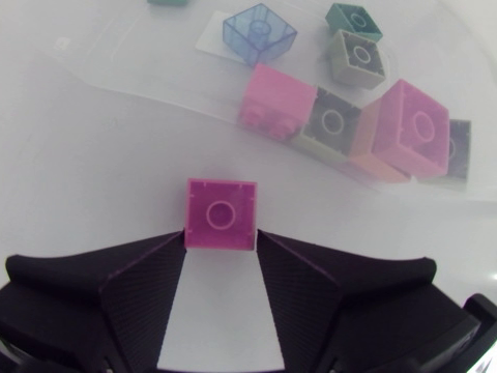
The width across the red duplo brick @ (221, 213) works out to 3.8 cm.
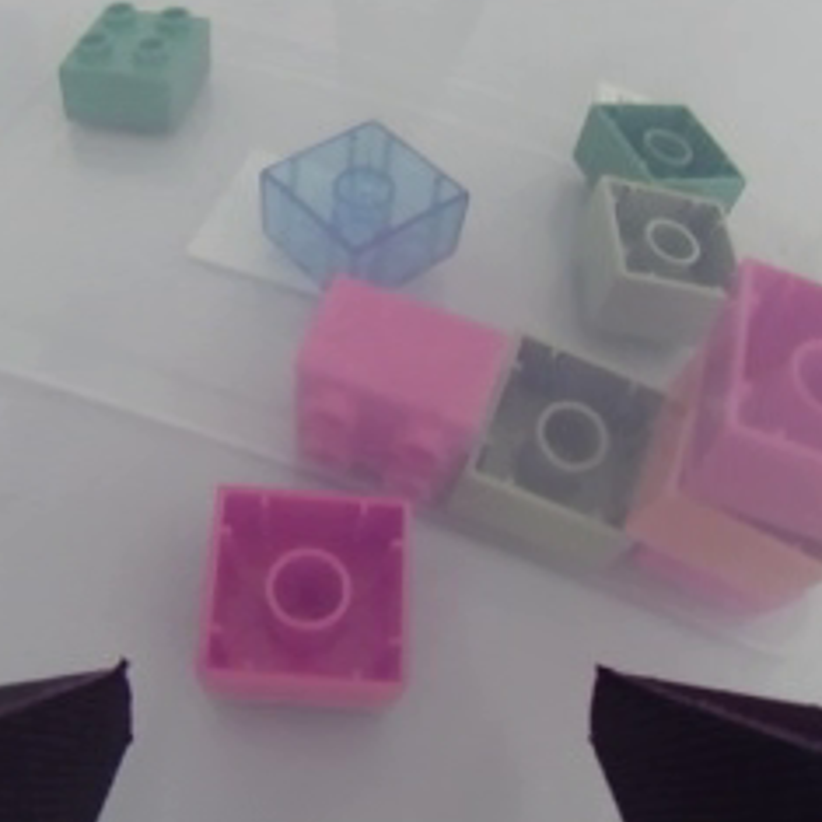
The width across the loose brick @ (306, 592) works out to 3.1 cm.
